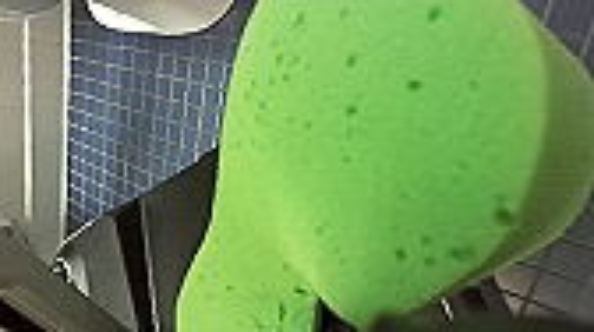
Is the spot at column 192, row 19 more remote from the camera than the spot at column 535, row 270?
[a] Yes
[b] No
a
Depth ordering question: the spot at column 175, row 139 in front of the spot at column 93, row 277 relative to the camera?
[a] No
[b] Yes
a
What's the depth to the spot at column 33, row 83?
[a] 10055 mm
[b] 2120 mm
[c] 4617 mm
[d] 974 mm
d
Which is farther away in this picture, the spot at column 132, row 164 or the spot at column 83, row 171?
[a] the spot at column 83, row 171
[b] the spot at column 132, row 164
a
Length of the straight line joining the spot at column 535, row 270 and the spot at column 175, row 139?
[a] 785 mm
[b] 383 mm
a
